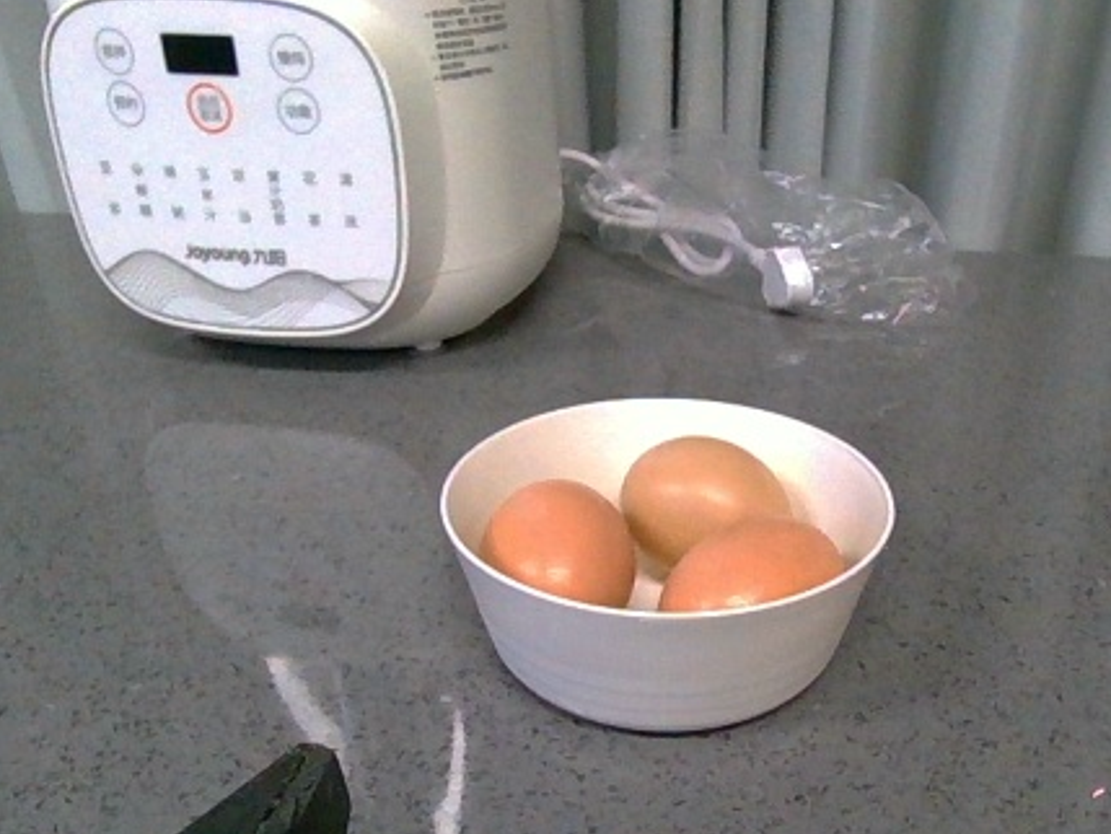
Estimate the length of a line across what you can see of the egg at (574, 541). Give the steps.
Physical span: about 4.0 cm
Edge pixels: (494, 511), (635, 564)
Apparent span = sqrt((635 - 494)^2 + (564 - 511)^2) = 151 px
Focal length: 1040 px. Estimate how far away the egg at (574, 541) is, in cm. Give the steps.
Distance = focal length * physical span / apparent span = 1040 * 4.0 / 151 = 27.5 cm
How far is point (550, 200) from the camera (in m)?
0.525
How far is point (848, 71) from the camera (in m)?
0.626
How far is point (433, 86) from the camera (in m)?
0.408
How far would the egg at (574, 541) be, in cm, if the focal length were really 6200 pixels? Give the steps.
Distance = focal length * physical span / apparent span = 6200 * 4.0 / 151 = 164.2 cm
